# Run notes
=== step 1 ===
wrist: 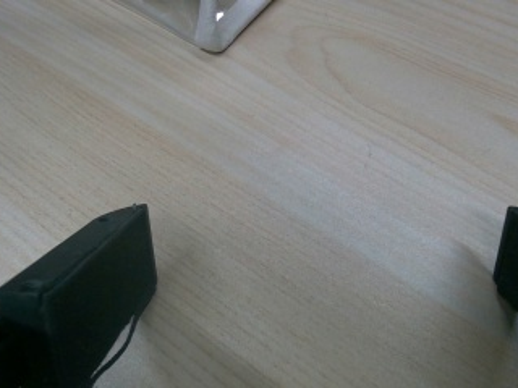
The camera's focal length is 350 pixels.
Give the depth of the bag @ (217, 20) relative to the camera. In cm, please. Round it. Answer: Estimated at 14 cm.
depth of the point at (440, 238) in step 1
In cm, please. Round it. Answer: About 10 cm from the camera.
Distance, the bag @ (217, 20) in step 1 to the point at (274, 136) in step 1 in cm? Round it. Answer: ~6 cm
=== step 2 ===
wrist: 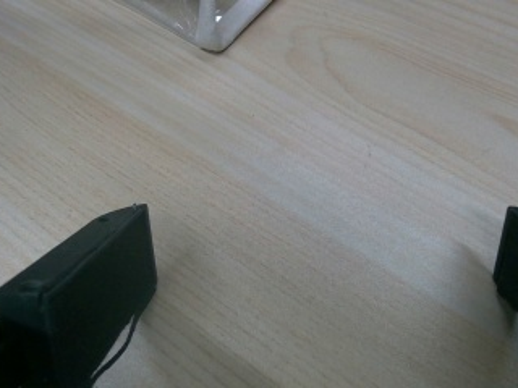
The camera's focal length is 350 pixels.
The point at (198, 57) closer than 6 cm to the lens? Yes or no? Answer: no
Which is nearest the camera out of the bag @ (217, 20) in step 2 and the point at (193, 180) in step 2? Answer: The point at (193, 180) in step 2 sits closer.
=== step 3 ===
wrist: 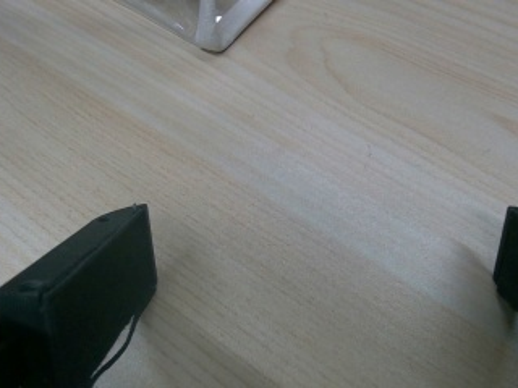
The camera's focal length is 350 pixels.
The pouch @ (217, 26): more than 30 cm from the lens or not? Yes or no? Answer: no
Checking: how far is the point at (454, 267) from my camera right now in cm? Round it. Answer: About 9 cm from the camera.
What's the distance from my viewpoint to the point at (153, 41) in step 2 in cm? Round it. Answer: Estimated at 14 cm.
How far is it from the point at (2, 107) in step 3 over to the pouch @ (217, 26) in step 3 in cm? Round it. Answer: Somewhere around 8 cm.
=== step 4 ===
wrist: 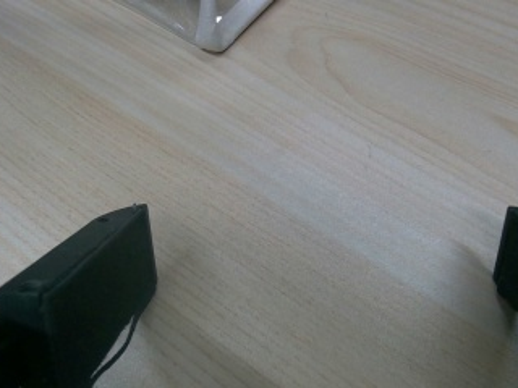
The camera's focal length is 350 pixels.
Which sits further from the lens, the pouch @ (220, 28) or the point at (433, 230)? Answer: The pouch @ (220, 28) is further away.
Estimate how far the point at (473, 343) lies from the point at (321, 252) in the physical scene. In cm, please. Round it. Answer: 5 cm or so.
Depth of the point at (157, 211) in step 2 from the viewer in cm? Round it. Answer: Roughly 11 cm.
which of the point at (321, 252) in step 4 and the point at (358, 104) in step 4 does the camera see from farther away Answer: It's the point at (358, 104) in step 4.
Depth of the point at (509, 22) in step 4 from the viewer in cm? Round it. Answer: 14 cm.
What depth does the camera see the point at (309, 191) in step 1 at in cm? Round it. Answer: Looks like 11 cm.
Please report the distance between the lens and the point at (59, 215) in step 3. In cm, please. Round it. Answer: It's roughly 11 cm from the lens.
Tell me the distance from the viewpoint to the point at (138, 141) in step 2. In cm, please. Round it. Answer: I'd estimate 12 cm.
